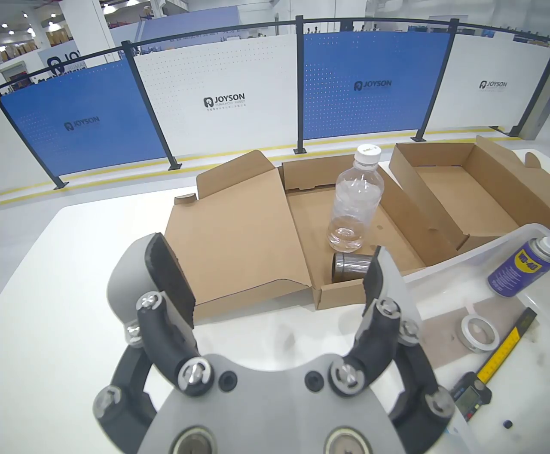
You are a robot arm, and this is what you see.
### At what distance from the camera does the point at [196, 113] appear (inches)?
78.2 in

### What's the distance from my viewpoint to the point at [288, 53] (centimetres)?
171.6 cm

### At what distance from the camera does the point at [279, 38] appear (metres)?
1.635 m

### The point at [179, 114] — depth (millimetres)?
1976 mm

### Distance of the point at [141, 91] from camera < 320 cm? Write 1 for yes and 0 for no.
1

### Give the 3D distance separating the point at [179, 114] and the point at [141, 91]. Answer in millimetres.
358 mm

